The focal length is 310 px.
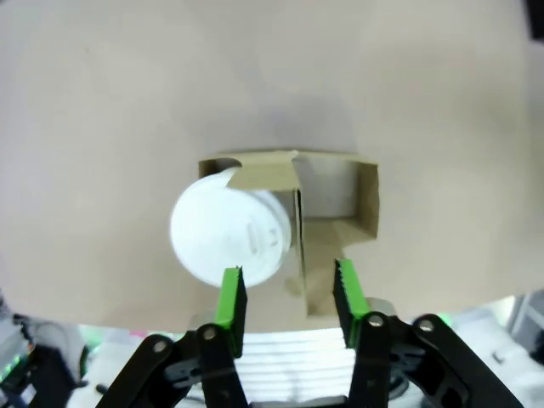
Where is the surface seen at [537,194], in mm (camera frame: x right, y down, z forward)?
(447, -24, 379)

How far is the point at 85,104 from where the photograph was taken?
356 millimetres

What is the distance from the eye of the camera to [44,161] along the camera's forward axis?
376mm

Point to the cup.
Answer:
(228, 235)

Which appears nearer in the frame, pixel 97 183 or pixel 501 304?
pixel 97 183

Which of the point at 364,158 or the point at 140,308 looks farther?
the point at 140,308

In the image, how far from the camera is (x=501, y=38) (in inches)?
12.53

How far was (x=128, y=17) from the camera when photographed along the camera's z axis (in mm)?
327

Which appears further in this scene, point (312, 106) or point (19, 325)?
point (19, 325)

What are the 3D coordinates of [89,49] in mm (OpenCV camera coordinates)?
(-253, -221, 336)

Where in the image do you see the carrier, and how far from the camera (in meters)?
(362, 200), 0.376 meters

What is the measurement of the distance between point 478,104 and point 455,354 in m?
0.405

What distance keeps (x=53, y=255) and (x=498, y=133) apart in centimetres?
71.7

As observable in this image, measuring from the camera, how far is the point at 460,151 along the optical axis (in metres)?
0.366

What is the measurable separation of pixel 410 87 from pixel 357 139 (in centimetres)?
10.2

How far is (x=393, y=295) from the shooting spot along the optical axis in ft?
1.389

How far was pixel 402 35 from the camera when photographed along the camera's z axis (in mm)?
329

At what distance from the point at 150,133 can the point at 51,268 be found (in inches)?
11.75

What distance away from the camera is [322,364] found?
633mm
